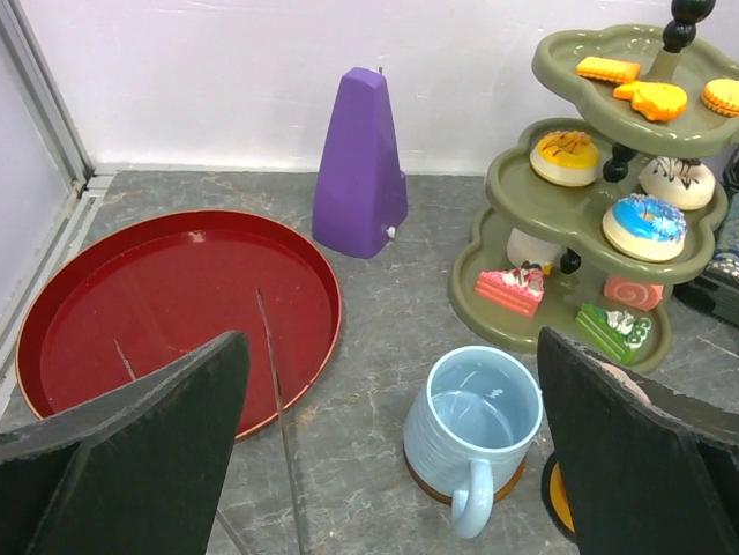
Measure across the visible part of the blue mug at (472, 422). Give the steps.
True size ≈ 12.4 cm
Endpoints: (436, 492), (508, 355)
Apparent size = √((508 − 436)² + (492 − 355)²) = 155 px
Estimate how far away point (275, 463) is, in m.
0.43
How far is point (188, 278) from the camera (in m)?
0.56
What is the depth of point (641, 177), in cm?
49.7
